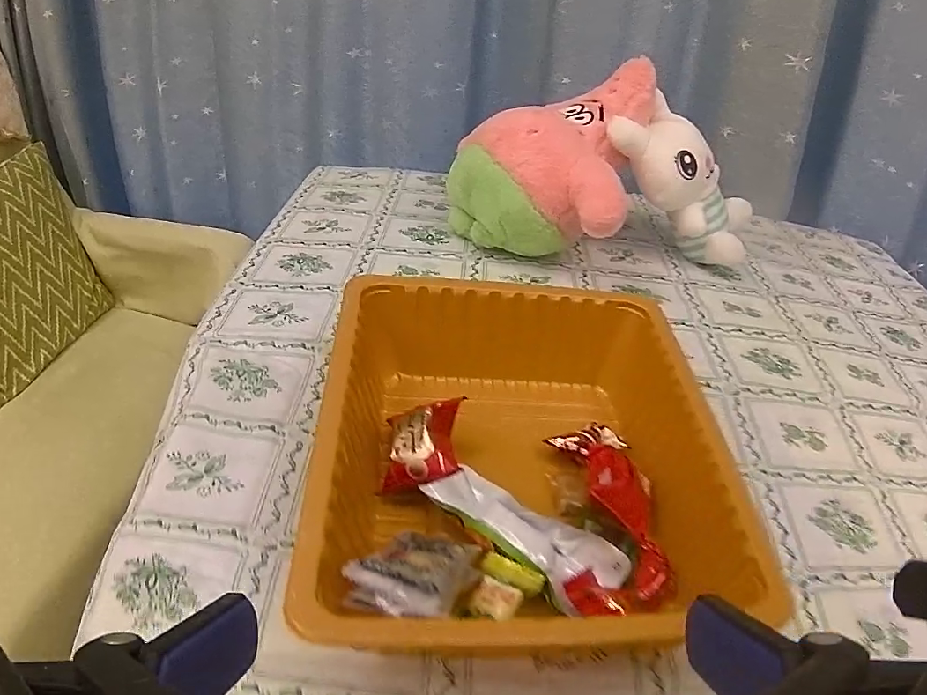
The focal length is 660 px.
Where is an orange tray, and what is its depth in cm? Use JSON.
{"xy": [542, 361], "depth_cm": 45.5}
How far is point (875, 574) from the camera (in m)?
0.353
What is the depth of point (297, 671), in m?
0.285
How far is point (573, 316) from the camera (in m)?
0.443
